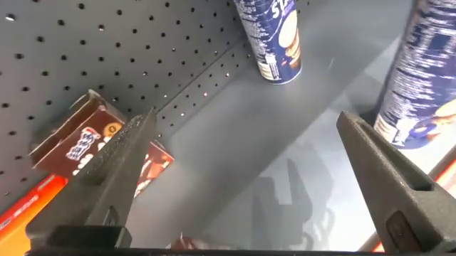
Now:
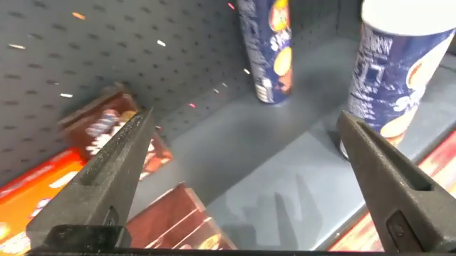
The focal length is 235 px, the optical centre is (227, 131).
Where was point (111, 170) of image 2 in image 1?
on the gripper
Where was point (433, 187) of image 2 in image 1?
on the gripper
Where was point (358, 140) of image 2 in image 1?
on the gripper
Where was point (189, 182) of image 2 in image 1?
[196, 186]
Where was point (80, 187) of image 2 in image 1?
on the gripper
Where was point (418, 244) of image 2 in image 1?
on the gripper
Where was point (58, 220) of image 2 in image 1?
on the gripper
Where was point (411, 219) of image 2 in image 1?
on the gripper
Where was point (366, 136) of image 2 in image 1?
on the gripper
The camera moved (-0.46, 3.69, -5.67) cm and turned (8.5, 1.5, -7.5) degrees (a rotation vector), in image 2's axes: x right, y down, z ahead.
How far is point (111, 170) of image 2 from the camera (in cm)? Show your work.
Same point in image 1: it moves with the camera, so can't triangulate
Depth by eye ~ 8.2 cm
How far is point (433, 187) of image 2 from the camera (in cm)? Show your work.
Same point in image 1: it moves with the camera, so can't triangulate
Depth by eye ~ 7.7 cm
